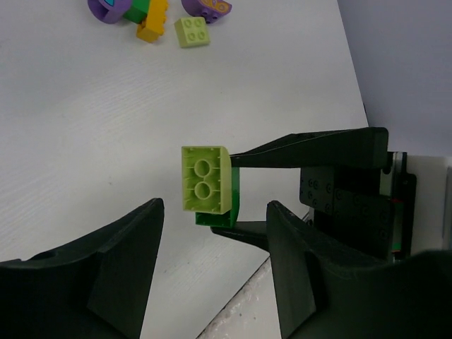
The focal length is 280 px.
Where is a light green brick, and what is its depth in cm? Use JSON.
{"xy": [206, 165], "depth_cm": 19.6}
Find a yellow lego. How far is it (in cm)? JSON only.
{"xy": [150, 30], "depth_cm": 30.9}
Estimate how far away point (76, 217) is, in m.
0.30
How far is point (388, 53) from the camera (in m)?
0.61
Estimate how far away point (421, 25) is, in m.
0.55
